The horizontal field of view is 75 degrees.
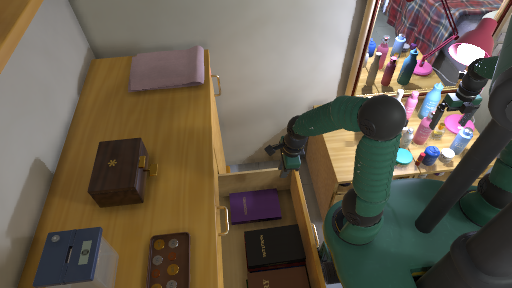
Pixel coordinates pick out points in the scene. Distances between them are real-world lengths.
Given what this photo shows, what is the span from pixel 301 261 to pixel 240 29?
0.93 metres

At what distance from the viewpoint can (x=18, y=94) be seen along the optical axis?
2.855ft

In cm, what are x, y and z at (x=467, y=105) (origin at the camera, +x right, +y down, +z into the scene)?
(72.8, -13.3, 115.0)

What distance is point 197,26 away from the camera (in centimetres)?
134.2

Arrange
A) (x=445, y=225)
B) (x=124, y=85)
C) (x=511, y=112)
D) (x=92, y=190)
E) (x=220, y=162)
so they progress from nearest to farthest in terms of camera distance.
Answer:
1. (x=511, y=112)
2. (x=92, y=190)
3. (x=445, y=225)
4. (x=124, y=85)
5. (x=220, y=162)

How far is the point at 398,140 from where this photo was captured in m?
0.68

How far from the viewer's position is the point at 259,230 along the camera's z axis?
3.932 ft

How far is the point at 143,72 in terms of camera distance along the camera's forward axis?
4.109 feet

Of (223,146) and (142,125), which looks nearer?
(142,125)

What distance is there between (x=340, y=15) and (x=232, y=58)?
19.21 inches

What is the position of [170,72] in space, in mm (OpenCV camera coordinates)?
(-320, -268, 1251)

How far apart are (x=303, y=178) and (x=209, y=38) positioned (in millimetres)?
1014

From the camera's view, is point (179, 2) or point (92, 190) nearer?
point (92, 190)

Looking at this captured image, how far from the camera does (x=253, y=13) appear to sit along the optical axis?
132.7 cm

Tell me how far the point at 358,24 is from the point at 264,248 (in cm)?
99.6

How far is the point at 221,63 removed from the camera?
149.3 cm

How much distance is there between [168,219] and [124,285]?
184 millimetres

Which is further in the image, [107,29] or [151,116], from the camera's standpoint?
[107,29]

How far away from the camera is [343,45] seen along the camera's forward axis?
1494mm

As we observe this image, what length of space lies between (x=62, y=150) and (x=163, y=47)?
0.59m

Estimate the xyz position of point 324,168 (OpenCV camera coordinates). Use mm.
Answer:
(342, 122, 1667)

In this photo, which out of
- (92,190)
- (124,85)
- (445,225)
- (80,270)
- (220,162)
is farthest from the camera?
(220,162)

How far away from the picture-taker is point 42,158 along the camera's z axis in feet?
3.11
